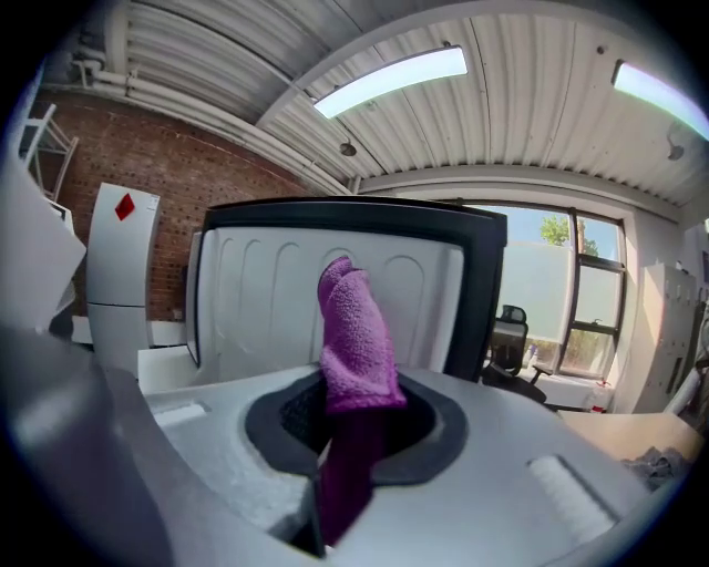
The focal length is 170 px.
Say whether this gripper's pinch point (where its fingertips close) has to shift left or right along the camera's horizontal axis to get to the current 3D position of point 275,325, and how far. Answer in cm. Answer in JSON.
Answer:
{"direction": "left", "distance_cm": 8.8}

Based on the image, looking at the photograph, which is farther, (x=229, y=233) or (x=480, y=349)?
(x=229, y=233)

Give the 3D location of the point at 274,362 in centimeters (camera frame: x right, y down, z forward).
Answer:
(-10.0, 9.8, 17.6)

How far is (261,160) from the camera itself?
161.4cm

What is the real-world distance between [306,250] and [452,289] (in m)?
0.14

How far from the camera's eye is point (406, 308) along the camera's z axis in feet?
0.44

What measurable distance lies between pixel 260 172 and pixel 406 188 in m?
1.94

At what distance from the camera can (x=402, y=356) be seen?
134 mm

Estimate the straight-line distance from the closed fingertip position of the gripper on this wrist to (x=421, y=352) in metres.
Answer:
0.07

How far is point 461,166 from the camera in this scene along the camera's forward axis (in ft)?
5.27

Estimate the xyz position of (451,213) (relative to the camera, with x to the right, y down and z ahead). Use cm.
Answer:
(7.7, -5.6, 12.0)

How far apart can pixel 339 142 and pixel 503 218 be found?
7.608ft

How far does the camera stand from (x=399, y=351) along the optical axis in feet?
0.44

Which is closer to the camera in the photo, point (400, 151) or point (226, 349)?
point (226, 349)

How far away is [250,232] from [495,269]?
0.27 meters

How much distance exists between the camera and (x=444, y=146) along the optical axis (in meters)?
1.41

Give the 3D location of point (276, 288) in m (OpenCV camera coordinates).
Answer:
(-0.092, 0.008, 0.176)

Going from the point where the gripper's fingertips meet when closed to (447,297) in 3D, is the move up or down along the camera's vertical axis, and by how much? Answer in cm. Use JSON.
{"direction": "up", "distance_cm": 4.0}

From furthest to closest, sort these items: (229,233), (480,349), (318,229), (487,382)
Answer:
(487,382) > (229,233) > (318,229) > (480,349)

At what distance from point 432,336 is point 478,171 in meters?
2.35

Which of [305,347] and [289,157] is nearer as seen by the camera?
[305,347]

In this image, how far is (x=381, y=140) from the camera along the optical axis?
1569 mm

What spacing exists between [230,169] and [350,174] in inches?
67.21

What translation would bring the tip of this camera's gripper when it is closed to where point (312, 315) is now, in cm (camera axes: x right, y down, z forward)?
(-3.8, -1.9, 5.6)

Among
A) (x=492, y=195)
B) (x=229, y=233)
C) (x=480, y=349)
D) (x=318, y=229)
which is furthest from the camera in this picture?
(x=492, y=195)

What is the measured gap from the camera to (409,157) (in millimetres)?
1769

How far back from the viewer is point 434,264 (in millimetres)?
128
